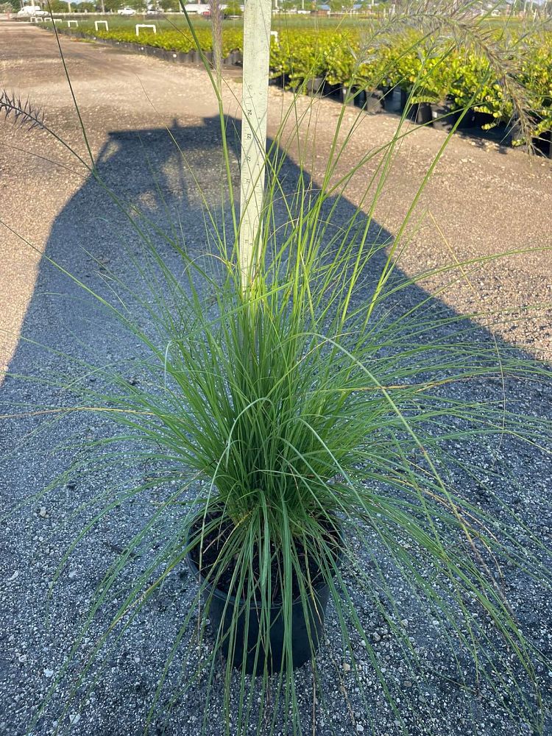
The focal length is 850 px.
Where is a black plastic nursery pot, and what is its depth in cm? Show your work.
Position in the image: (252, 626)
Opposite edges: (207, 610), (319, 641)
Apparent size = sqrt((319 - 207)^2 + (641 - 610)^2) = 116 px
Physical size: about 22.5 cm
Distance from the camera = focal length * physical size / apparent size = 850 * 22.5 / 116 = 164.9 cm
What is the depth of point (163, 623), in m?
1.865
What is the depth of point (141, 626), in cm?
185.9
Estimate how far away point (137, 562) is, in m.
2.035
